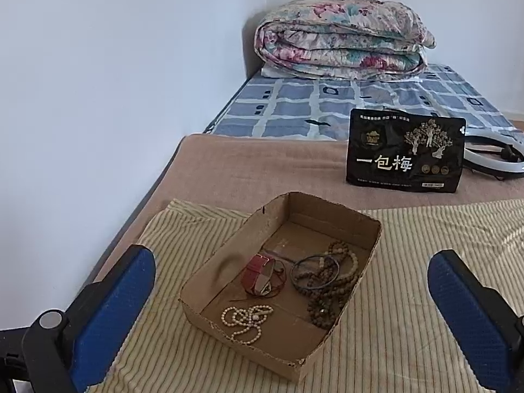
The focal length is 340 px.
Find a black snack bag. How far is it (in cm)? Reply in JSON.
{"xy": [397, 149], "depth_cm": 62.9}
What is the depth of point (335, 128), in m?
0.918
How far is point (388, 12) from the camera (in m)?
1.213
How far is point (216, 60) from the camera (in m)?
1.018
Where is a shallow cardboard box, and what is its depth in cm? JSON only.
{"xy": [297, 225], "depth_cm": 54.5}
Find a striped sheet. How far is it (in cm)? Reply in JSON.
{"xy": [391, 392], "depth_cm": 29.4}
